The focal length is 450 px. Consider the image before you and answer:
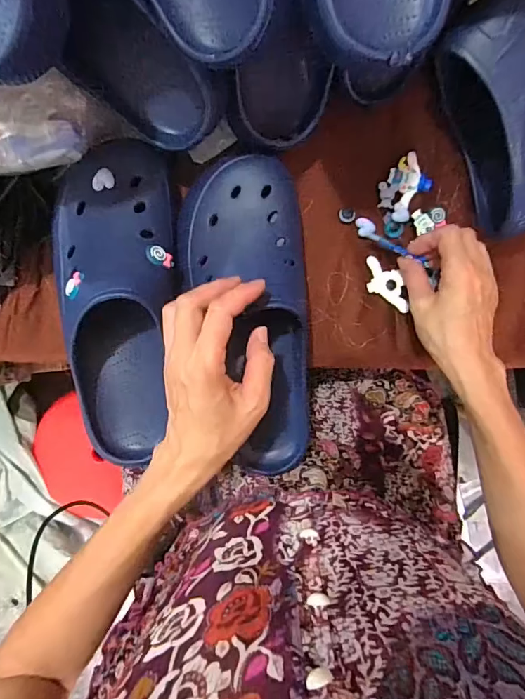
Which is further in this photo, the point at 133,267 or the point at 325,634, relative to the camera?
the point at 133,267

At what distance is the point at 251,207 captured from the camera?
390 millimetres

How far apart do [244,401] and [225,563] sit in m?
0.102

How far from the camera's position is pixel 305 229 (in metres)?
0.459

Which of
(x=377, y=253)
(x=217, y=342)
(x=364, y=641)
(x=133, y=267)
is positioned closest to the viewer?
(x=364, y=641)

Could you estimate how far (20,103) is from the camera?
0.320 meters

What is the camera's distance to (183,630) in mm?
238

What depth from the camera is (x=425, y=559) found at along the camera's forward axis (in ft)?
0.992

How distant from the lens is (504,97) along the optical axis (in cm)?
36.7

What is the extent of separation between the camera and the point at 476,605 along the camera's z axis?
267 millimetres

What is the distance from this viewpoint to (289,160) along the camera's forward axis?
453 millimetres

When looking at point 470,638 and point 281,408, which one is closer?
point 470,638

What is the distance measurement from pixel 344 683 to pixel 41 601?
229mm

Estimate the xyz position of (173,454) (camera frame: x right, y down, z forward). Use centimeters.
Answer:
(-6.5, 7.5, 32.7)

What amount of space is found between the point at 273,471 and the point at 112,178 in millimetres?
305

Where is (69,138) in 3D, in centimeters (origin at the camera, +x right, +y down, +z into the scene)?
(-14.6, -16.0, 33.2)

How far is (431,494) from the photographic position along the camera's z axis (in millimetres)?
504

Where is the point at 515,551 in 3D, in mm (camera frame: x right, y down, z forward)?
(213, 170, 395)

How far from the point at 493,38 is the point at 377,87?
0.094 metres

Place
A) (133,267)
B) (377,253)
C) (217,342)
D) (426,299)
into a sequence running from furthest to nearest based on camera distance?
1. (377,253)
2. (426,299)
3. (133,267)
4. (217,342)

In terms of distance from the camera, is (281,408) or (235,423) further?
(281,408)

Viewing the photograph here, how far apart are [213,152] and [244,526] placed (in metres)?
0.349

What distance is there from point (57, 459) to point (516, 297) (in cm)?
81.7
